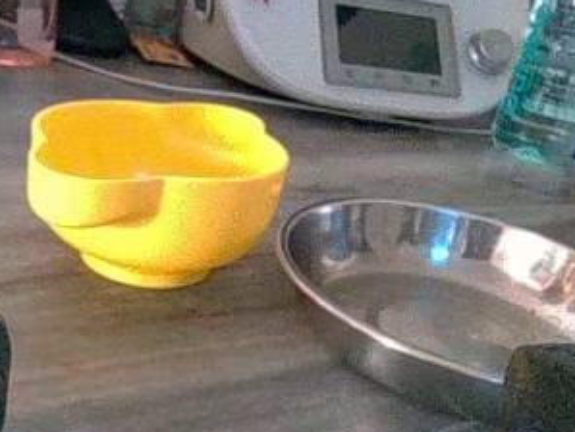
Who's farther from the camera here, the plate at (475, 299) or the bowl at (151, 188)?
The plate.
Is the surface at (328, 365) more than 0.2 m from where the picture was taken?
Yes.
